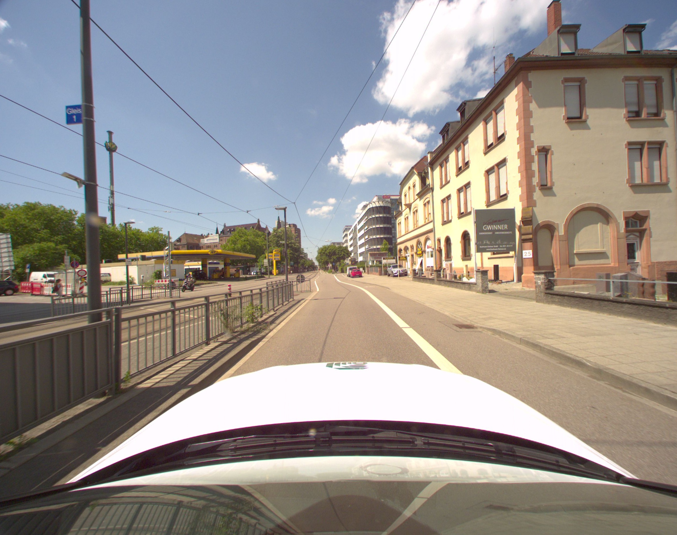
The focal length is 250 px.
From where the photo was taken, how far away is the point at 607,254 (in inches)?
518

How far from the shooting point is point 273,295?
30.9 ft

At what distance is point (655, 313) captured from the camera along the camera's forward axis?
526cm

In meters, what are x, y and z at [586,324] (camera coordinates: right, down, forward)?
(5.21, 1.23, 5.43)

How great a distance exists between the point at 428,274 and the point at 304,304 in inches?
560

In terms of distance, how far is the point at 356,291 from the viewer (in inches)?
657

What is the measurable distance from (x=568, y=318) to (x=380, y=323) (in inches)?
174

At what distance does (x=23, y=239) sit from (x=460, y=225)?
83.5 m

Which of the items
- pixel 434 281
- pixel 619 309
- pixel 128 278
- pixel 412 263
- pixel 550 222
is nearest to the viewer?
pixel 619 309

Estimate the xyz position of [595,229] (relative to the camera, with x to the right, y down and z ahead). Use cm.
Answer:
(1307, -188, 1314)

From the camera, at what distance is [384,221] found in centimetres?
7591

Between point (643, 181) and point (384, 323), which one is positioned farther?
point (643, 181)

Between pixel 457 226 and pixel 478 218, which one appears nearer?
pixel 478 218

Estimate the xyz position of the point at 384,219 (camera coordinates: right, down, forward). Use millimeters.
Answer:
(12524, -13875, 76059)

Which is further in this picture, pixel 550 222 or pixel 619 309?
pixel 550 222

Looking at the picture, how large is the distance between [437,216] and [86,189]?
24795mm

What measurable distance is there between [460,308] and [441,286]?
8.02m

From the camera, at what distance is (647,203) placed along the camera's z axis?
1307cm

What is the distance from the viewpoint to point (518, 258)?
1376 cm

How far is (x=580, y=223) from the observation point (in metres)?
13.1

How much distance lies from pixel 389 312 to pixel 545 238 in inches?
410

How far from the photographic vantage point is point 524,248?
41.3ft

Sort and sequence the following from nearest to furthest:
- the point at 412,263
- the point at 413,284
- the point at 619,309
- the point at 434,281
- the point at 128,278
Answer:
the point at 619,309, the point at 434,281, the point at 413,284, the point at 412,263, the point at 128,278
